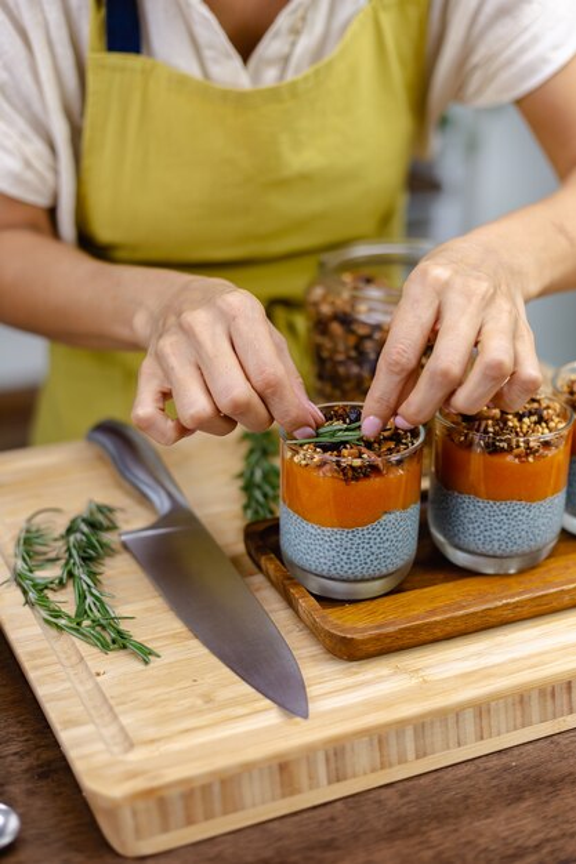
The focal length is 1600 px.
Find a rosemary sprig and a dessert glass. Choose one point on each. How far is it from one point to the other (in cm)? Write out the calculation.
Rosemary sprig: at (76, 572), depth ≈ 92.4 cm
Dessert glass: at (351, 511), depth ≈ 86.4 cm
Gap across the image ≈ 16.1 cm
Depth gap = 92.4 - 86.4 = 6.0 cm
Straight-line distance = sqrt(gap across the image^2 + depth gap^2) = sqrt(16.1^2 + 6.0^2) = 17.2 cm
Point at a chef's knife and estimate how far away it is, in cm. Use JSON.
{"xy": [200, 574], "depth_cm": 92.9}
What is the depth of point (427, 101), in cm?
120.7
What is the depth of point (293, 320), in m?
1.244
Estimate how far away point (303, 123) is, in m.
1.141
